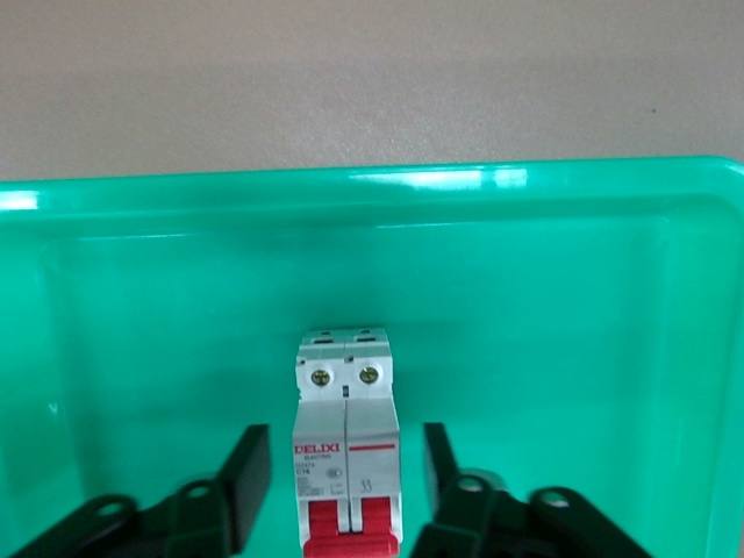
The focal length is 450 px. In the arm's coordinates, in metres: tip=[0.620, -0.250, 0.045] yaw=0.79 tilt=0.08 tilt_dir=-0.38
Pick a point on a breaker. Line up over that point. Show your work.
Breaker: pixel (347, 408)
Where the gripper would land: (345, 444)
Gap right in the picture ≈ 0.001 m
Gap up in the picture ≈ 0.013 m
Picture right, in the arm's axes = (cos(yaw), sin(yaw)) = (cos(0.79), sin(0.79)) = (0.704, 0.710)
Picture up, in the arm's axes = (-sin(yaw), cos(yaw)) = (-0.710, 0.704)
Move = gap right × picture right + gap up × picture up = 0.001 × (0.704, 0.710) + 0.013 × (-0.710, 0.704) = (-0.009, 0.010) m
New position = tip + move = (0.620, -0.250) + (-0.009, 0.010) = (0.611, -0.240) m
Distance to move = √((-0.009)² + 0.010²) = 0.013 m
Lined up to begin with (within 0.02 m)? 0.013 < 0.02, so yes
